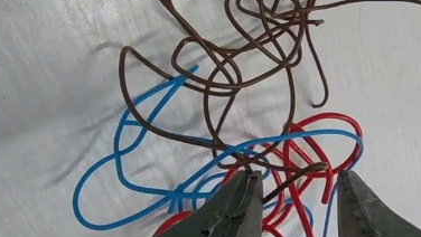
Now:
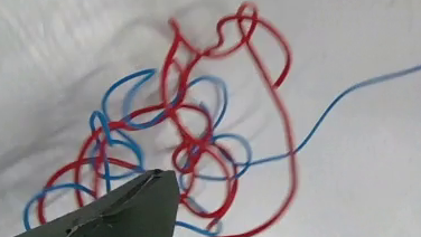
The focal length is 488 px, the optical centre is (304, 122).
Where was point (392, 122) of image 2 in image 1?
out of view
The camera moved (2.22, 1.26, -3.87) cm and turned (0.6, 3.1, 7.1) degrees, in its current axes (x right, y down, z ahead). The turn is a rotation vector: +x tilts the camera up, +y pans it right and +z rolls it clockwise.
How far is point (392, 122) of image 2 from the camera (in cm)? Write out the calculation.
Match in image 1: out of view, so can't triangulate
Estimated depth ≈ 38.0 cm
